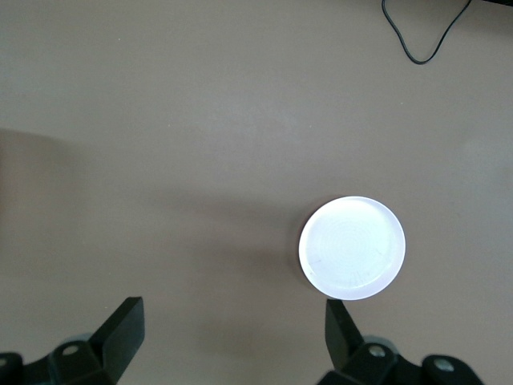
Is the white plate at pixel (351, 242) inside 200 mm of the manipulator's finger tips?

no

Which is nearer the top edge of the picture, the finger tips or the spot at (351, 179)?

the spot at (351, 179)

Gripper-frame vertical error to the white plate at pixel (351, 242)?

down 71 mm

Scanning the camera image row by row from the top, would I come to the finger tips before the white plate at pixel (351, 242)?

no

